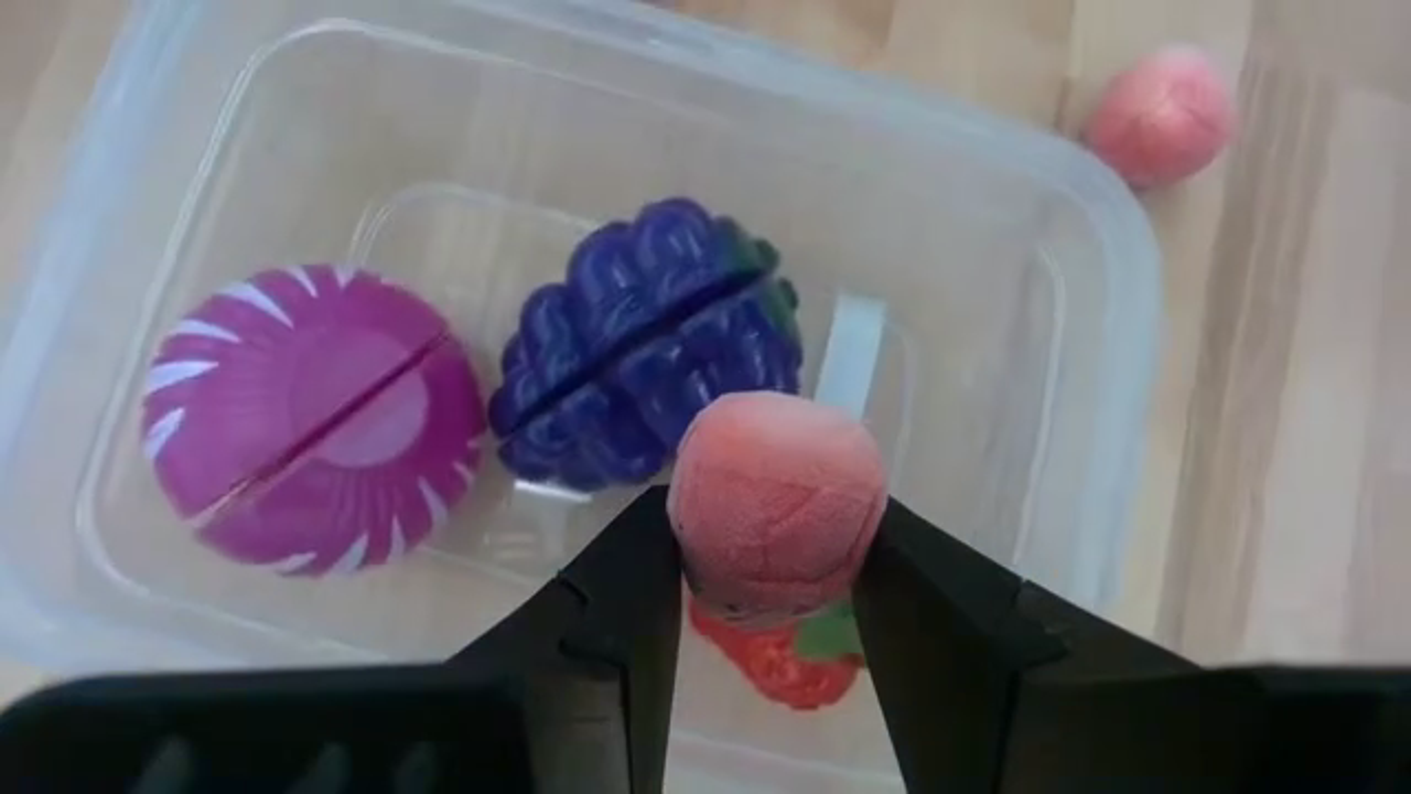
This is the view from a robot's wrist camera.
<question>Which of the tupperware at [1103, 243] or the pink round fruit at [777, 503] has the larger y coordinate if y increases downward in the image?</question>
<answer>The pink round fruit.</answer>
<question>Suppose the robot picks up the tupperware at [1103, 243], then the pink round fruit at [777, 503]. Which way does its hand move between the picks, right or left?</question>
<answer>Left.</answer>
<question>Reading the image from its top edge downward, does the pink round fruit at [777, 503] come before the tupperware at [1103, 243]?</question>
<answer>No.</answer>
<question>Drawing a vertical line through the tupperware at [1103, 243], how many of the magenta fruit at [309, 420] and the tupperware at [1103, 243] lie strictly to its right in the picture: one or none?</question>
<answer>None.</answer>
